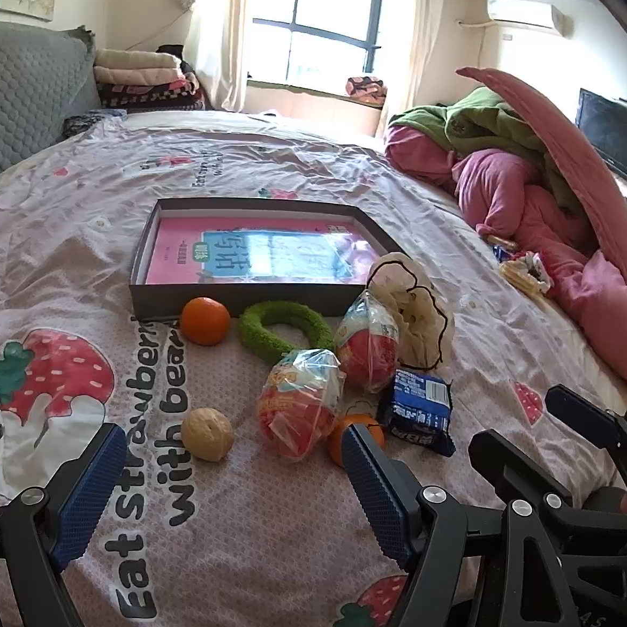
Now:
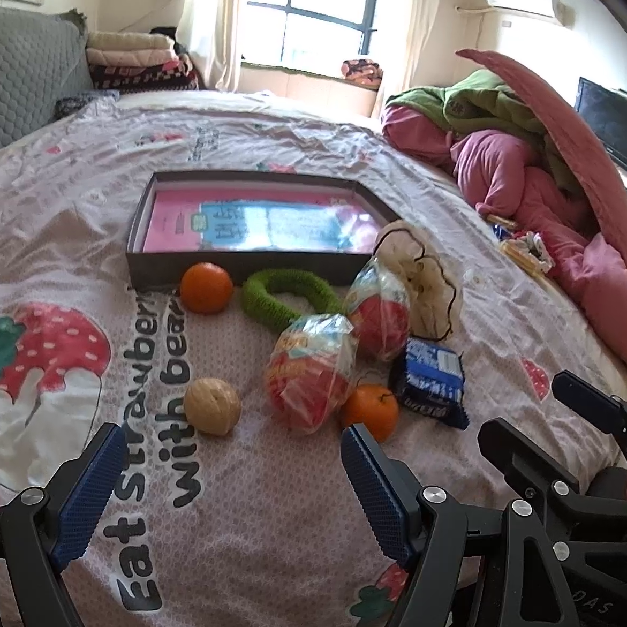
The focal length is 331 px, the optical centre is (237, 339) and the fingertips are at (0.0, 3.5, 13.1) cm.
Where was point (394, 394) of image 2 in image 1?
[380, 425]
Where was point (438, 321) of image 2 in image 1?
[429, 350]
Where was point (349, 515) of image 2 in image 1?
[332, 537]
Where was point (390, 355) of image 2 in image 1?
[377, 386]
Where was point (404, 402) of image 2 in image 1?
[391, 431]
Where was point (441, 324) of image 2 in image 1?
[431, 353]
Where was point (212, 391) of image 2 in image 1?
[207, 421]
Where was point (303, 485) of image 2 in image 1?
[289, 509]
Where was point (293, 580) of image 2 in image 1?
[278, 596]
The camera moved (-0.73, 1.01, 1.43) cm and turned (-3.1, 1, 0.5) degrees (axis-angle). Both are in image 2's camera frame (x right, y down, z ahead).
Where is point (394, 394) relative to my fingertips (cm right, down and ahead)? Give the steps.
In image 1: (380, 425)
Lens distortion: large, but it mostly cancels out here
Corrected for the turn = (380, 425) rotated by (3.1, -1, -0.5) degrees = (372, 404)
Disparity in x = 372 - 394 = -22 px
Pixels from centre = 372 - 237 = 135 px
Depth = (focal length * move right - pixels from centre * move ahead) / disparity = (331 * (-0.73) - 135 * 1.43) / (-22) = (-241.63 - 193.05) / (-22) = -434.68 / (-22) = 19.8 cm
Right of the camera: about 10.3 cm
Down from the camera: about 3.7 cm
From the fingertips = (right, down, depth) - fingertips = (10.3, 3.7, 19.8) - (0.0, 3.5, 13.1) = (10.3, 0.2, 6.7) cm
Between the fingers? no
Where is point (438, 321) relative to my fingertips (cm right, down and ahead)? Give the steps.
In image 1: (429, 350)
Lens distortion: too large to triangulate
Estimated depth: about 23.5 cm
Right of the camera: about 16.5 cm
Down from the camera: about -1.5 cm
From the fingertips = (right, down, depth) - fingertips = (16.5, -1.5, 23.5) - (0.0, 3.5, 13.1) = (16.5, -5.0, 10.4) cm
Between the fingers? no
